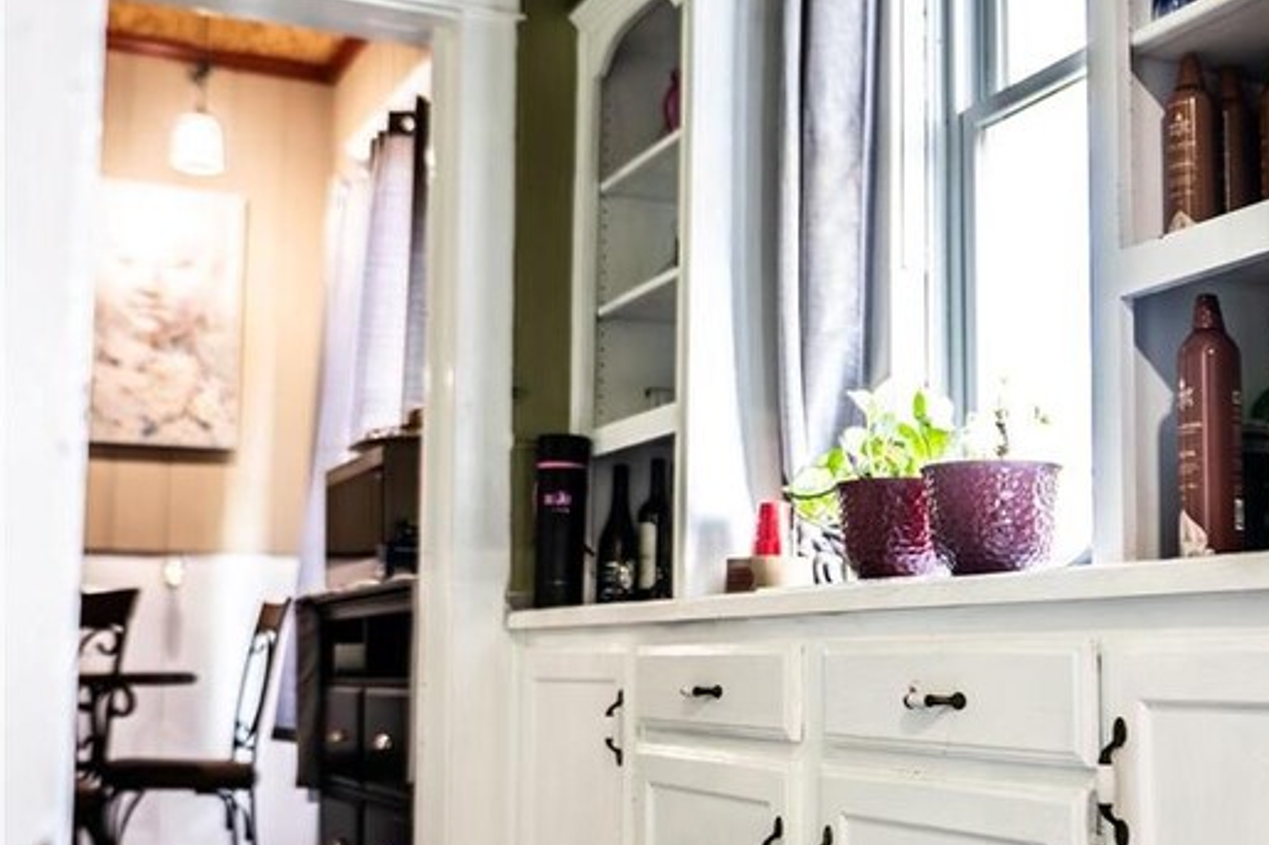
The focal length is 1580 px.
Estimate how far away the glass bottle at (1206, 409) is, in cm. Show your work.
Opposite edges: (1209, 293), (1209, 555)
Actual size ≈ 27.4 cm
Apparent size = 555 - 293 = 262 px
Distance = focal length × actual size / apparent size = 1580 × 27.4 / 262 = 165.2 cm
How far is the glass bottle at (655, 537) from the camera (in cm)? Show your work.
Opposite edges: (655, 457), (655, 599)
Actual size ≈ 26.9 cm
Apparent size = 599 - 457 = 142 px
Distance = focal length × actual size / apparent size = 1580 × 26.9 / 142 = 299.3 cm
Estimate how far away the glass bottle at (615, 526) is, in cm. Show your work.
Opposite edges: (617, 464), (617, 603)
Actual size ≈ 27.4 cm
Apparent size = 603 - 464 = 139 px
Distance = focal length × actual size / apparent size = 1580 × 27.4 / 139 = 311.5 cm
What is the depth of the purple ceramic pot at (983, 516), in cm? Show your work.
Opposite edges: (929, 516), (1057, 516)
Actual size ≈ 16.0 cm
Apparent size = 1057 - 929 = 128 px
Distance = focal length × actual size / apparent size = 1580 × 16.0 / 128 = 197.5 cm
